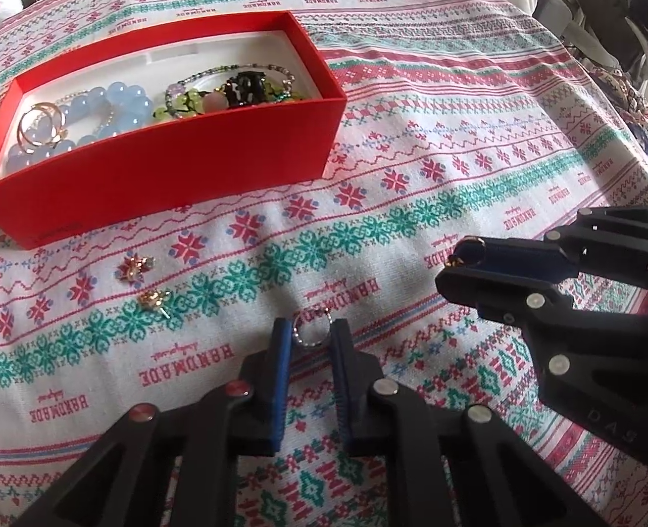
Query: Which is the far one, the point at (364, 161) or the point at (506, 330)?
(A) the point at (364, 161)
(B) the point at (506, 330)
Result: A
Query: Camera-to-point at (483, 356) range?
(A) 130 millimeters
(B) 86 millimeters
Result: A
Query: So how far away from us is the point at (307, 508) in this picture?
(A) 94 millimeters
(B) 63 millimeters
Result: A
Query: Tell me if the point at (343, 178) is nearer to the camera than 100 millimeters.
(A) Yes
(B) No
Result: B
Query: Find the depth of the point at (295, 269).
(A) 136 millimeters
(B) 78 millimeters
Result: A
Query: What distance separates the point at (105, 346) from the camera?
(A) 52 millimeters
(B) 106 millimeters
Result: B
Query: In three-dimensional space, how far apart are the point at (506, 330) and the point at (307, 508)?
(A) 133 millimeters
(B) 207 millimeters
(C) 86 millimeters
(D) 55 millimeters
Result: A
